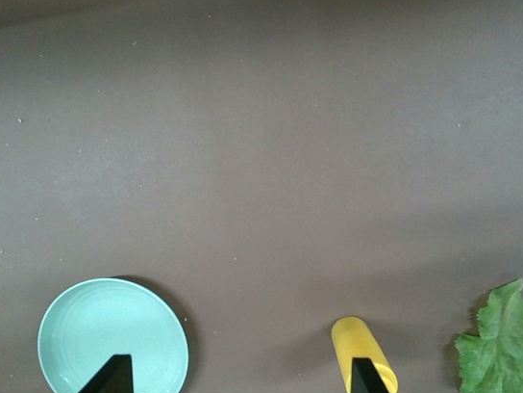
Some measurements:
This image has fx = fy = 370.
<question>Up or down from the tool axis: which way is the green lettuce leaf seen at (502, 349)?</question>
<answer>down</answer>
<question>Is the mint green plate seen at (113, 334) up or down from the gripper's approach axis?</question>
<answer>down</answer>
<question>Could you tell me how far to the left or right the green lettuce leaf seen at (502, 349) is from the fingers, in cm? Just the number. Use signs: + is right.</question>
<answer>+30.6</answer>
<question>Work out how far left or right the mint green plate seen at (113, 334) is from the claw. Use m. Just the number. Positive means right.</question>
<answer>-0.193</answer>
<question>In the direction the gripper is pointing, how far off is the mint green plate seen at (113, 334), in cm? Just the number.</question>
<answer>31.9</answer>
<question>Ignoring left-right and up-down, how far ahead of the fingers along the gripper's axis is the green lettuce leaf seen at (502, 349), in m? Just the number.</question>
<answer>0.284</answer>
